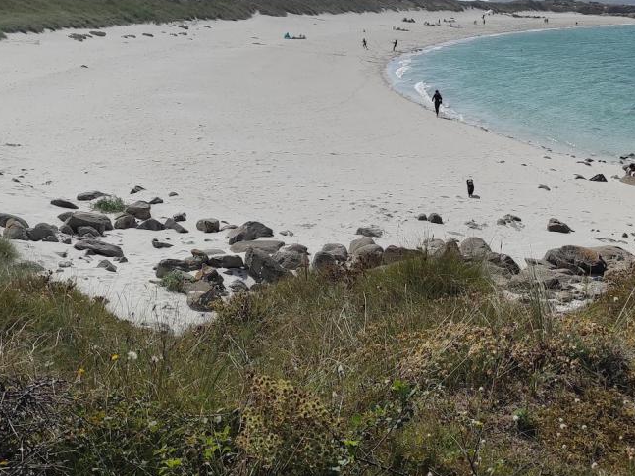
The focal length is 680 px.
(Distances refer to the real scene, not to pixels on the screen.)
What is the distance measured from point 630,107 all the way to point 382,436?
33.4 m

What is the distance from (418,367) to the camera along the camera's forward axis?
15.1 ft

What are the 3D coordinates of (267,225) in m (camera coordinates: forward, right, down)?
(13.93, -0.93, -0.24)

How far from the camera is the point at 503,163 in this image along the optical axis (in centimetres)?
2074

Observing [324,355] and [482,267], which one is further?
[482,267]

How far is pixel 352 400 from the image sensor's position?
4255 mm

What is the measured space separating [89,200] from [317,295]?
27.9 feet

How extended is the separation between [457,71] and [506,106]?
1598 centimetres

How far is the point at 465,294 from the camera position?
6.86m

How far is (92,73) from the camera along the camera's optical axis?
33.1 meters

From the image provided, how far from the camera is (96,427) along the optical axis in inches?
138

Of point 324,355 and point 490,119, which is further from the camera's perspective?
point 490,119

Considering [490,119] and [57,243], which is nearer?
[57,243]

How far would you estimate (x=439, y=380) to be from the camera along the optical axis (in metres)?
4.55

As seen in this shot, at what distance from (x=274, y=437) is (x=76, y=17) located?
5242cm

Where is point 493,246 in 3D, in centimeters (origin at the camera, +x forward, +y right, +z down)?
(1269, 340, 17)

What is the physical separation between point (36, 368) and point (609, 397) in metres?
3.64

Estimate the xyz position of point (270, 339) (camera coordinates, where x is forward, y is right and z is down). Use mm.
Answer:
(6060, -386, 891)

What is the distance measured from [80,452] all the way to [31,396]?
0.35m

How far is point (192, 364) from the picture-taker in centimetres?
472

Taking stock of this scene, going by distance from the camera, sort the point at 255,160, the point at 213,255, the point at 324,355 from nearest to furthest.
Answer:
the point at 324,355
the point at 213,255
the point at 255,160

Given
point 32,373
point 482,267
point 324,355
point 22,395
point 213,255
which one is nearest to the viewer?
point 22,395

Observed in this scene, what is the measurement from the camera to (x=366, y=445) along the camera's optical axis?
375 cm
